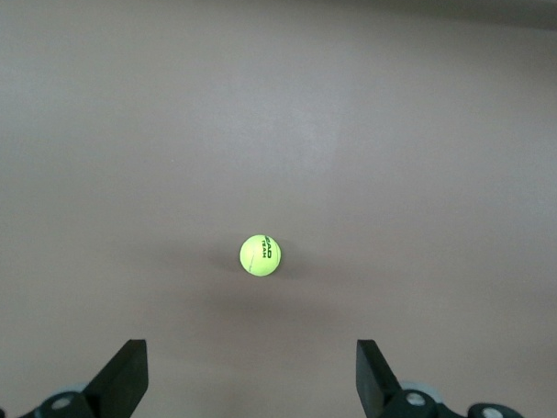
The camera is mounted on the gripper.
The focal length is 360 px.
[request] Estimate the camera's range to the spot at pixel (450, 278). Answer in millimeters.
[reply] 613 millimeters
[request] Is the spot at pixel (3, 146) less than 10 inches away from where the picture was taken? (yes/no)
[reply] no
